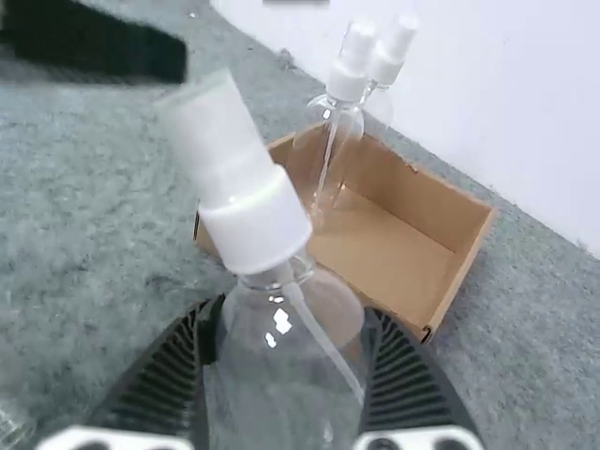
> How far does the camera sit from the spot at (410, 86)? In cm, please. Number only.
48.2
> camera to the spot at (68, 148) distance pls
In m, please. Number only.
0.316
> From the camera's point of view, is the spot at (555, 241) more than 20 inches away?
Nope
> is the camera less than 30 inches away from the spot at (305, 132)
Yep
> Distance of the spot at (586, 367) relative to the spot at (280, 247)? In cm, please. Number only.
31.3
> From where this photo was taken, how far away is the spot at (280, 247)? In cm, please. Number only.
9.8
